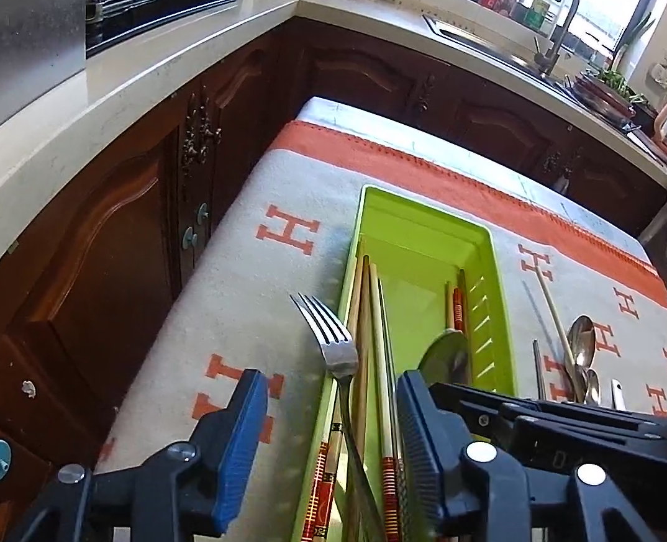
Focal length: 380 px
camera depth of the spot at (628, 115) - 83.6 centimetres
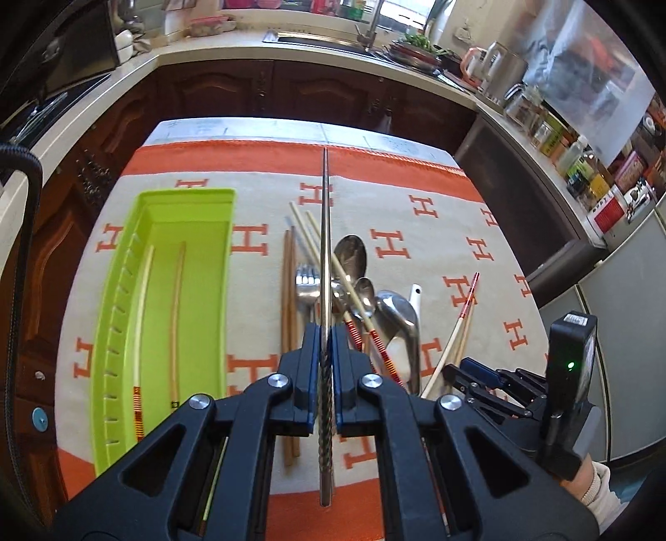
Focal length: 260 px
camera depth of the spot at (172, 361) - 18.7 centimetres
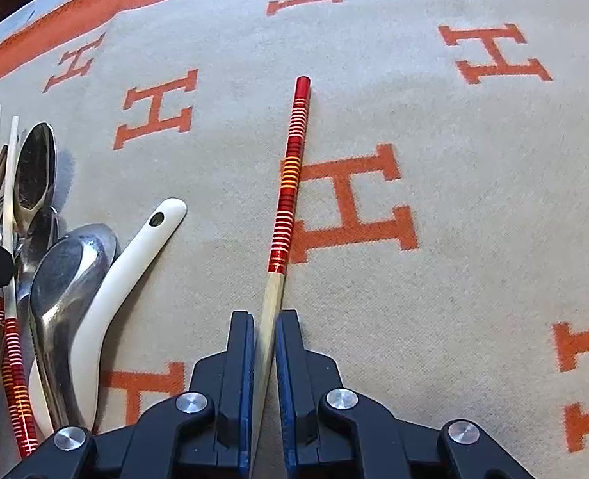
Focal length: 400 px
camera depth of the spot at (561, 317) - 11.2 centimetres
